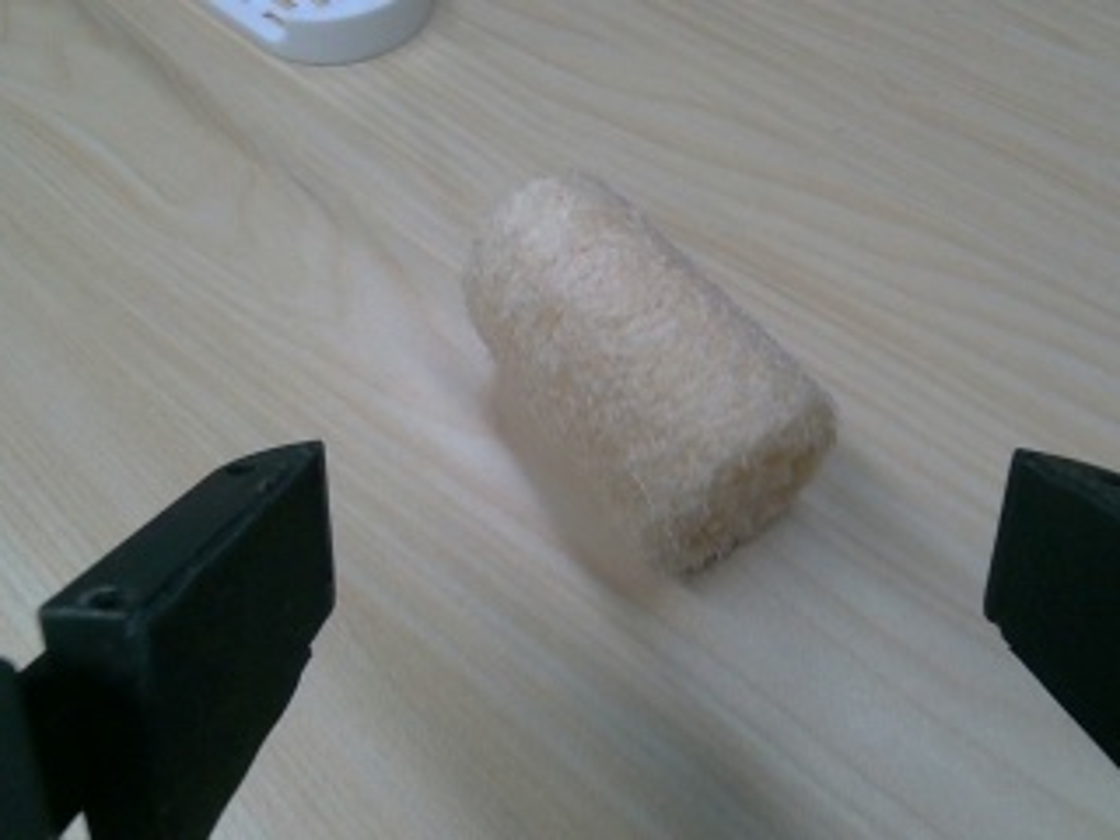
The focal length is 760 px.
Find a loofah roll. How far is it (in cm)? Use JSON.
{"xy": [652, 383], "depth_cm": 14.2}
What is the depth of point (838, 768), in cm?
15.2
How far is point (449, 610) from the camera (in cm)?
16.7
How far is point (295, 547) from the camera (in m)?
0.080
